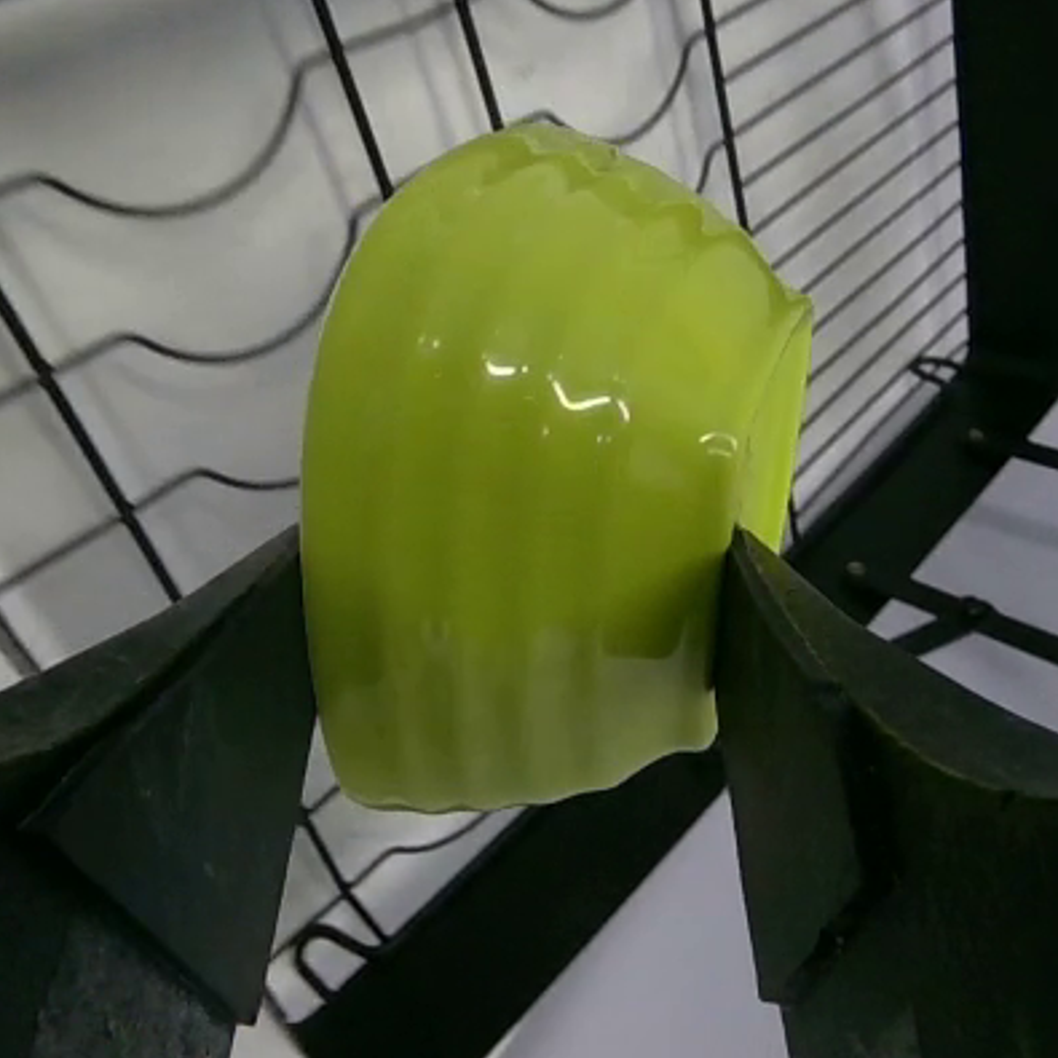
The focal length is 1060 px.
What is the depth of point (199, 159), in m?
0.237
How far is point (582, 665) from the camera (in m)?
0.133
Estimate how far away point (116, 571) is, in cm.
24.5
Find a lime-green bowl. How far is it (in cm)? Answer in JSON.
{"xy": [561, 376], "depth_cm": 12.6}
